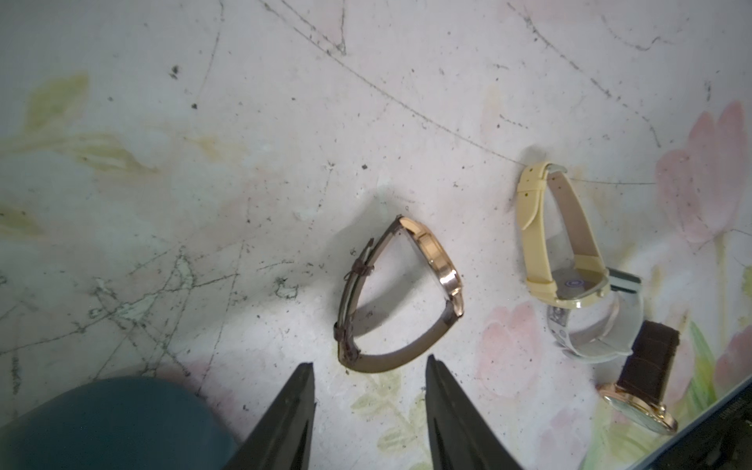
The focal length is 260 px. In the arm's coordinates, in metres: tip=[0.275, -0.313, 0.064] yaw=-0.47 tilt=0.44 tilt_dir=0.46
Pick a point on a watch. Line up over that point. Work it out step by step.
Watch: pixel (429, 242)
Where the gripper would land: (350, 327)
Offset right in the picture ≈ 0.040 m
Offset up in the picture ≈ 0.039 m
Picture right, in the arm's axes = (cos(yaw), sin(yaw)) = (cos(-0.47), sin(-0.47)) = (0.892, -0.453)
Picture up, in the arm's axes = (-sin(yaw), cos(yaw)) = (0.453, 0.892)
Move = offset right · picture right + offset up · picture up = 0.040 · (0.892, -0.453) + 0.039 · (0.453, 0.892) = (0.053, 0.017) m
Goal = tip + move = (0.275, -0.313) + (0.053, 0.017) = (0.328, -0.296) m
Length of the move = √(0.053² + 0.017²) = 0.056 m
Lined up before moving (within 0.02 m)? 0.056 ≥ 0.02, so no
